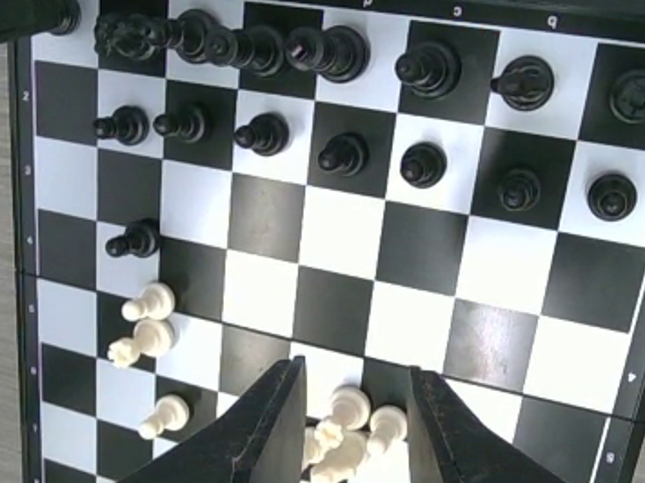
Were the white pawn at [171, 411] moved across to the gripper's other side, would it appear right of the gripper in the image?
yes
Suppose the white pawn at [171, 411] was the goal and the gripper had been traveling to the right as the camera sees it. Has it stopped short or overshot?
overshot
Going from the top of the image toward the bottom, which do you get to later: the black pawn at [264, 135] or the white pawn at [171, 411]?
the white pawn
